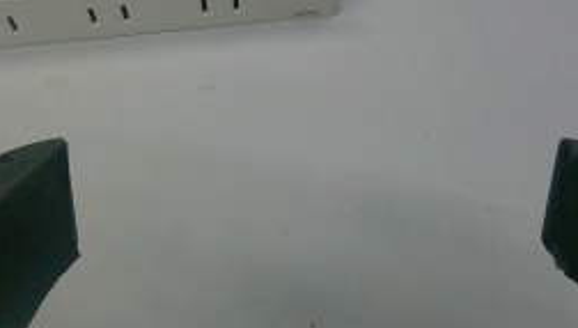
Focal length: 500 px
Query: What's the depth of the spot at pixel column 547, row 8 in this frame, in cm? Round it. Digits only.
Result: 21
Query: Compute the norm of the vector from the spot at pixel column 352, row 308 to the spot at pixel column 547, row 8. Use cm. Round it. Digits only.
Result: 15
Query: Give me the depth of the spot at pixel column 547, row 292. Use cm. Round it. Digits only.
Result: 15
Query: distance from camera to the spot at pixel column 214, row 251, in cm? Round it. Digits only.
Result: 15
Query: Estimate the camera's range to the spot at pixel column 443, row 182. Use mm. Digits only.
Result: 164
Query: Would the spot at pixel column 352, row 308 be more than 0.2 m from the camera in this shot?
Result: No.
